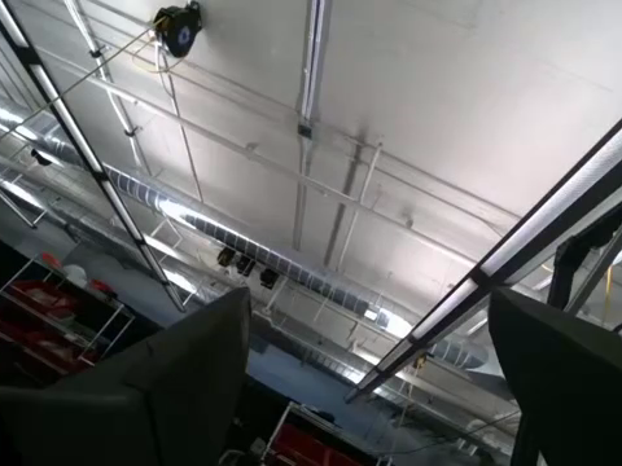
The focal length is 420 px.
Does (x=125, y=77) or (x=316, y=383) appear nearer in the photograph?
(x=125, y=77)

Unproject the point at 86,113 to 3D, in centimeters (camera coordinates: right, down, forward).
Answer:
(-199.5, -106.7, 385.2)

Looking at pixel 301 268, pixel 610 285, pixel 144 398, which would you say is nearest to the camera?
pixel 144 398

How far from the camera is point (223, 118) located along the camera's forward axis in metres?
3.143

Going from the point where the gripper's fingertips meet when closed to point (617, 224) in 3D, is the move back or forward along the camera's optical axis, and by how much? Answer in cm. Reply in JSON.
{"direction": "forward", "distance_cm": 87.5}

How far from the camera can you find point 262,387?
5.295m

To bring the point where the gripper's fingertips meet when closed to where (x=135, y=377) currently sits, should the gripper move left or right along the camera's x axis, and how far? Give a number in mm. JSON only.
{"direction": "left", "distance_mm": 43}

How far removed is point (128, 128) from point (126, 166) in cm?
60.8

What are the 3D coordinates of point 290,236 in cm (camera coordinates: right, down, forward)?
(-18.3, 3.2, 400.1)

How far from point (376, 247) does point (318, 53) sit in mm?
1738

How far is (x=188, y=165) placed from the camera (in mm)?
3834

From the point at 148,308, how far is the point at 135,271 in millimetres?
543

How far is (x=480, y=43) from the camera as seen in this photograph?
6.310 ft

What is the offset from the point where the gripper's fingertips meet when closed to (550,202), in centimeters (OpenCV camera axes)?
(99.1, -14.8, 159.4)

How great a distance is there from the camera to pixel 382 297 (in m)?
4.038

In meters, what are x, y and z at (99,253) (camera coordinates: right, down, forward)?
(-2.684, 0.258, 5.484)

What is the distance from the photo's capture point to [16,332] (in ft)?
15.590

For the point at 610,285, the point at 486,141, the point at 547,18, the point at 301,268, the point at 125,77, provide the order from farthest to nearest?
the point at 301,268 → the point at 125,77 → the point at 610,285 → the point at 486,141 → the point at 547,18

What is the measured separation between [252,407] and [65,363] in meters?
2.135

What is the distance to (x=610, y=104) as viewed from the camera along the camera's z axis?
184.2 centimetres

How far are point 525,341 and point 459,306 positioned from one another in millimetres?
2708

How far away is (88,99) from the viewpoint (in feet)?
12.097

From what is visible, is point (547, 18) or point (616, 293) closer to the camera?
point (547, 18)

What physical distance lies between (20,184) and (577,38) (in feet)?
18.715

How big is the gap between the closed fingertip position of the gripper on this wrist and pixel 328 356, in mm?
5090

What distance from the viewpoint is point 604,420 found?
0.065m
